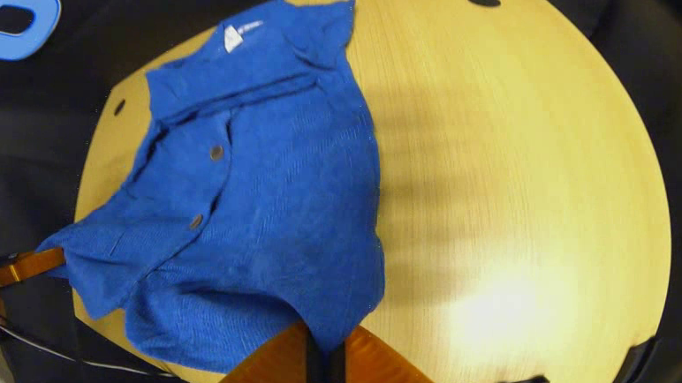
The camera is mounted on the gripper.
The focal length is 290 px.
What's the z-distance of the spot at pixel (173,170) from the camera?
approximately 38.6 cm

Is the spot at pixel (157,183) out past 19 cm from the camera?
yes

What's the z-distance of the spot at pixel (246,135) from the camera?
approximately 35.7 cm

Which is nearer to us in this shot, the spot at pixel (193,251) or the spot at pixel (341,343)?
the spot at pixel (341,343)

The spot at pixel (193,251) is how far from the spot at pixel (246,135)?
approximately 18.5 cm

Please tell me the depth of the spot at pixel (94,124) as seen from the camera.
approximately 68.2 cm

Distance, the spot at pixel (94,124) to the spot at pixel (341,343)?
approximately 108.6 cm

